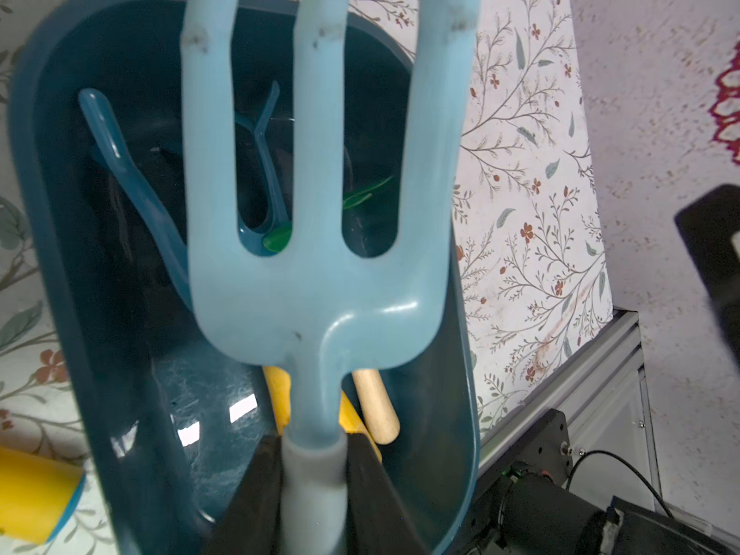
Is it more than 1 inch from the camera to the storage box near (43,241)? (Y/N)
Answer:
Y
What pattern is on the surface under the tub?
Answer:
Flowers, leaves and thin branches on white.
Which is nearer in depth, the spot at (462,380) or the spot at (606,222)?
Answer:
spot at (462,380)
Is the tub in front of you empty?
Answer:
No, there are several items in it.
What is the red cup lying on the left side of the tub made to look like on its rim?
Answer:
The cup-like object is yellow, with a blue rim.
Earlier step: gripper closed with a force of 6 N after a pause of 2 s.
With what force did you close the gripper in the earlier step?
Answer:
6 N
